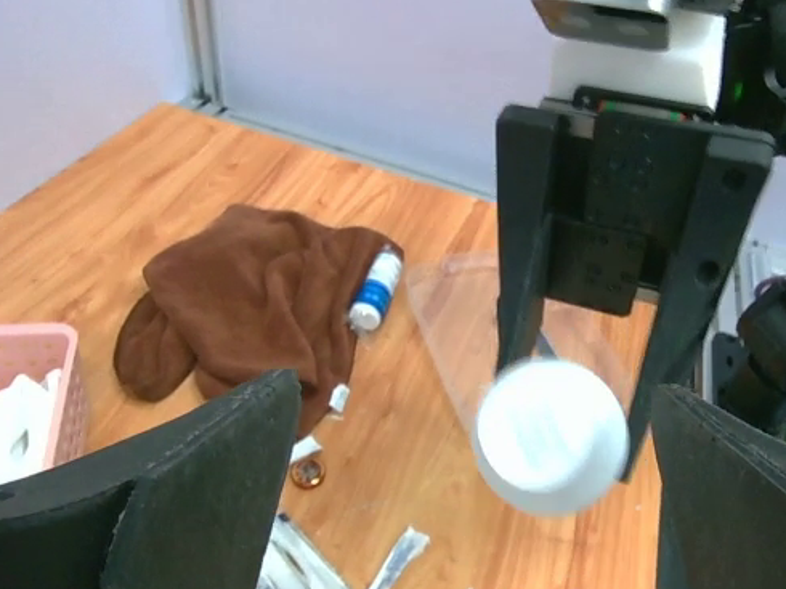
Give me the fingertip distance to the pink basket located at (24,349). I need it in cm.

44.2 cm

